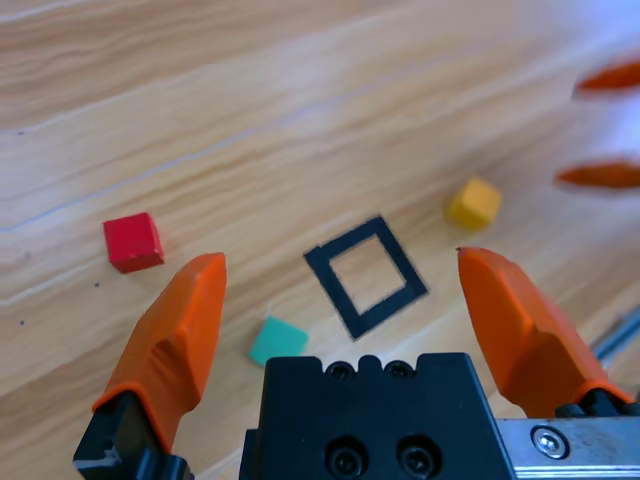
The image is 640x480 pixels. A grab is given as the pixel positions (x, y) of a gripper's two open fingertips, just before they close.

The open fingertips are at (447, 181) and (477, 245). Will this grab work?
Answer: Yes

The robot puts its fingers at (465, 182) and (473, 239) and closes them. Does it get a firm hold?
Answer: Yes

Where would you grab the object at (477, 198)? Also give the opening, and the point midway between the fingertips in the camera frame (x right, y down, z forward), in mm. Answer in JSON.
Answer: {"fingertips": [[464, 178], [471, 243]], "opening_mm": 82, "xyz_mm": [173, -38, 454]}

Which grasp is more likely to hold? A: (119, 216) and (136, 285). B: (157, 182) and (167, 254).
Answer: A

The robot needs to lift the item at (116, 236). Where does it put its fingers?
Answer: [[104, 255], [171, 239]]

